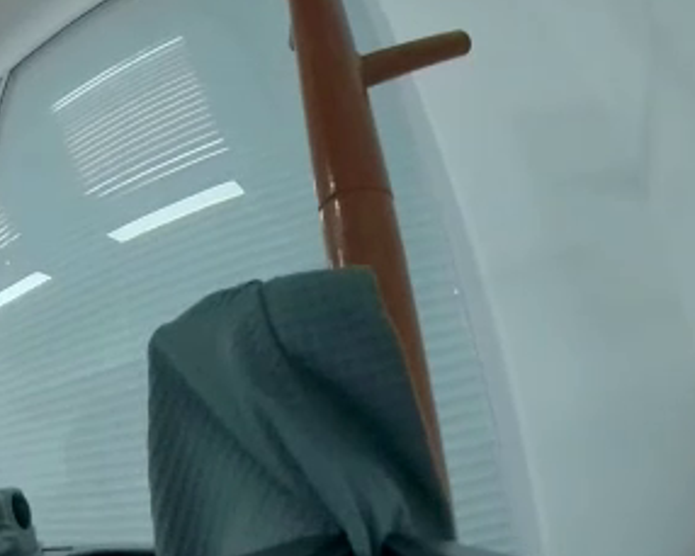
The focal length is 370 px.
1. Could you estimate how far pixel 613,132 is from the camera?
approximately 46.4 centimeters
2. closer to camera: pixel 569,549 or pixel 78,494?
pixel 569,549
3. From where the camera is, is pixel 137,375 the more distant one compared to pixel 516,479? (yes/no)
yes
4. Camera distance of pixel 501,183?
approximately 48.8 centimeters
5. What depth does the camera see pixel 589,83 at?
approximately 49.4 centimeters
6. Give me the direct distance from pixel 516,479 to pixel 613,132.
approximately 51.3 centimeters
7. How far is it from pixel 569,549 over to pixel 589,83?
approximately 67.8 centimeters
